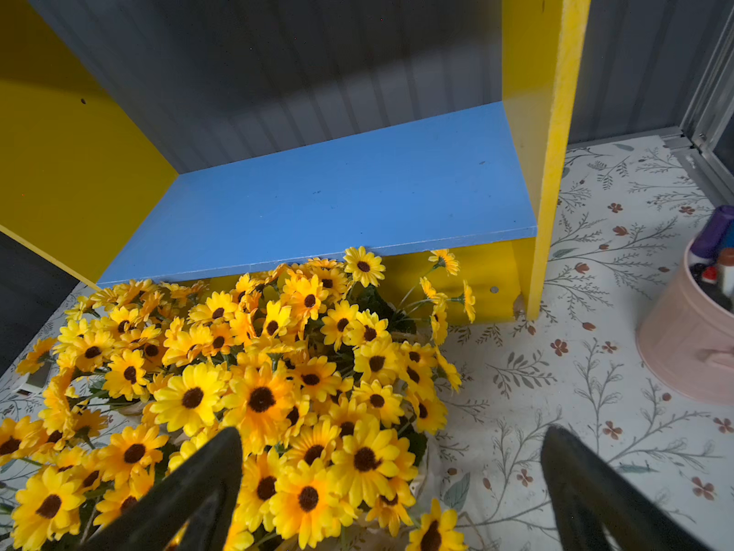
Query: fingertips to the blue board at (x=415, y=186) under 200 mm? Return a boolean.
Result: false
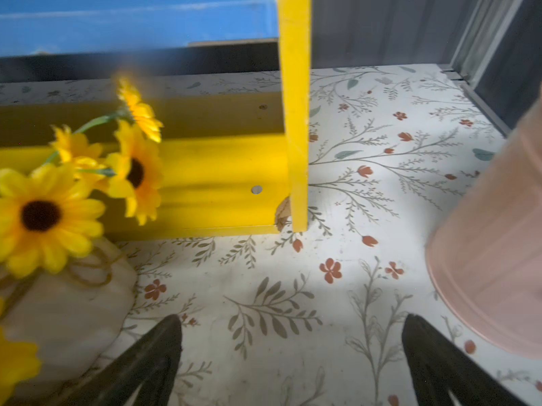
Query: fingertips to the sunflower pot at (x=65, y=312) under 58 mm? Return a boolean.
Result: false
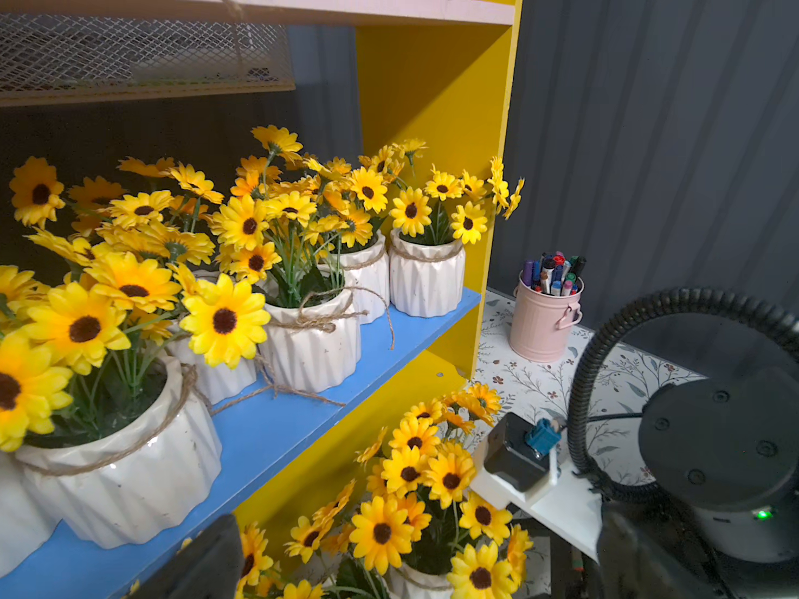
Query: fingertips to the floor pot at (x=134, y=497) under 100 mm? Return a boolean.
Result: false
